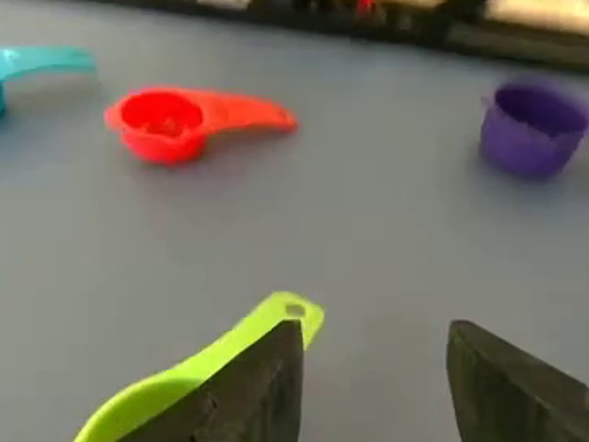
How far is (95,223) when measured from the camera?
0.34m

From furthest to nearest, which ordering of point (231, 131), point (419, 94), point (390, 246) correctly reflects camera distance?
point (419, 94), point (231, 131), point (390, 246)

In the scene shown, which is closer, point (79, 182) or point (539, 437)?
point (539, 437)

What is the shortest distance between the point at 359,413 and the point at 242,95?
0.28 meters

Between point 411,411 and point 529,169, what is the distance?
21.4cm

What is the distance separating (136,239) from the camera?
0.33 metres

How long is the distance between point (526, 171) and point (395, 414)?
0.22 m

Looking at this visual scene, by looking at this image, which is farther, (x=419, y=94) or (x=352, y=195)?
(x=419, y=94)

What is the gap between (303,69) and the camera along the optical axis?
1.552 feet

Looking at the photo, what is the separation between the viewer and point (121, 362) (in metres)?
0.28

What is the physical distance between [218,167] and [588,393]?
13.08 inches

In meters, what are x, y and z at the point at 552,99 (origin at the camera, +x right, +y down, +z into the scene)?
(0.197, -0.093, 0.397)

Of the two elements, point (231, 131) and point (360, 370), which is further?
point (231, 131)

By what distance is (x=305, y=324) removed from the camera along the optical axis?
24.7cm

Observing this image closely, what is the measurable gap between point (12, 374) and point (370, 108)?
31.5cm

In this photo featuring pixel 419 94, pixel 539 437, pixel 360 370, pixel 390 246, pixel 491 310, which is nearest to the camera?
pixel 539 437

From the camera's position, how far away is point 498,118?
0.38m

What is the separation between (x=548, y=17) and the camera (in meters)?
0.54

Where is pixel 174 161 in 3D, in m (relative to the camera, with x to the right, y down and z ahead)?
(-0.083, -0.041, 0.379)

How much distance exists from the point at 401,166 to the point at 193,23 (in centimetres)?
25.6

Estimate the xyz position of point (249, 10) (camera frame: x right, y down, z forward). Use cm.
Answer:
(-4.1, -19.8, 51.3)

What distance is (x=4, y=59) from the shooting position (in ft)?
1.33

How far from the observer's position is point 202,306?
30.3 centimetres
